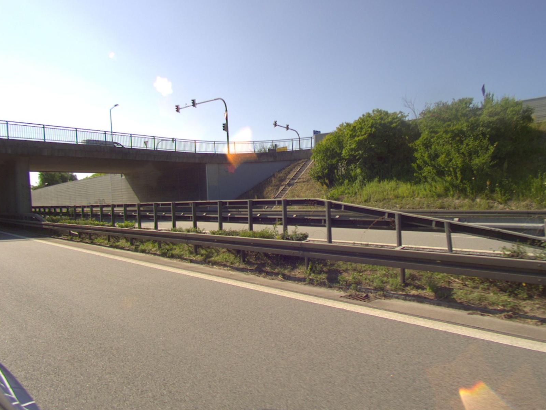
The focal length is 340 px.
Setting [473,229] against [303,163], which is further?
[303,163]

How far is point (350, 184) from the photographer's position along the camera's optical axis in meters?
26.5

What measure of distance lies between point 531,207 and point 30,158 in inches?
1279

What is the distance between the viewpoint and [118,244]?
12.9 metres

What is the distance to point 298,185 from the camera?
102 feet

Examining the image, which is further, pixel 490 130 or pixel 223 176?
pixel 223 176

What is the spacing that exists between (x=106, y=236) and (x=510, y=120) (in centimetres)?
2282

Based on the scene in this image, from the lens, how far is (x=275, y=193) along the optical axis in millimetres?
31807

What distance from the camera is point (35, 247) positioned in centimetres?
1402

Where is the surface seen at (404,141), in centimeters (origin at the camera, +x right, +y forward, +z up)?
(1045, 2721, 489)

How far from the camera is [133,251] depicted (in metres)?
11.8

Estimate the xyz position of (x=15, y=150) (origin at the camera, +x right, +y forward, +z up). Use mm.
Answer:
(-17765, 23366, 3620)

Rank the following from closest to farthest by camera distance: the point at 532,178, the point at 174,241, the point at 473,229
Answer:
the point at 473,229 < the point at 174,241 < the point at 532,178

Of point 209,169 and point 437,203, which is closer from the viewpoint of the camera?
point 437,203

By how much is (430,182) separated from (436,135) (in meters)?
3.52

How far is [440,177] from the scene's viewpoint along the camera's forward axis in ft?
70.0

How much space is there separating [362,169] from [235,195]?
14.5 meters

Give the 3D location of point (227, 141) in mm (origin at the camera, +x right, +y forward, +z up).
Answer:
(-4809, 36030, 6538)

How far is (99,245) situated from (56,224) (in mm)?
4970

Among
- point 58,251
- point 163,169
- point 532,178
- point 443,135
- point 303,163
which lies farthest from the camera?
point 163,169

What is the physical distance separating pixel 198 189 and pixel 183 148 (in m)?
4.69

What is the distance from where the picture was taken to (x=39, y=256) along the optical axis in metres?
11.1

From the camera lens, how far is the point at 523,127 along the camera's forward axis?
2108cm
